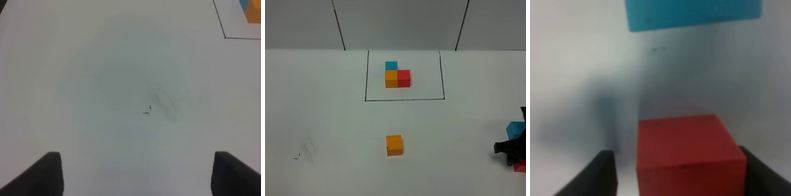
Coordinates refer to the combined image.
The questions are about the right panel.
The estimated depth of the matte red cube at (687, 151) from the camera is 3.9 inches.
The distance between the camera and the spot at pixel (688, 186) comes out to 3.7 inches.
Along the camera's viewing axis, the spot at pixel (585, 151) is 5.2 inches out.
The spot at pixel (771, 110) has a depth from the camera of 5.2 inches.
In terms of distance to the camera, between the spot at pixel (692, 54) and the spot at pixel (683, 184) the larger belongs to the spot at pixel (692, 54).
